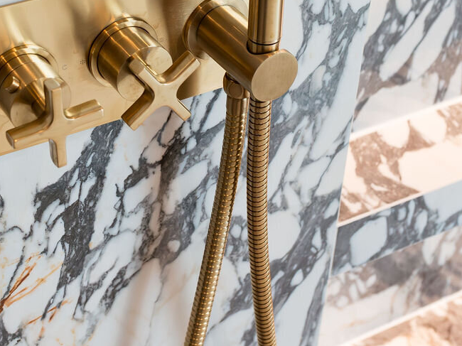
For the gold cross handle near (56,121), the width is 0.063 meters.
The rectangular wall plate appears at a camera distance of 0.976 meters.
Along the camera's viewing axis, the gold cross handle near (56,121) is 0.906 meters out.
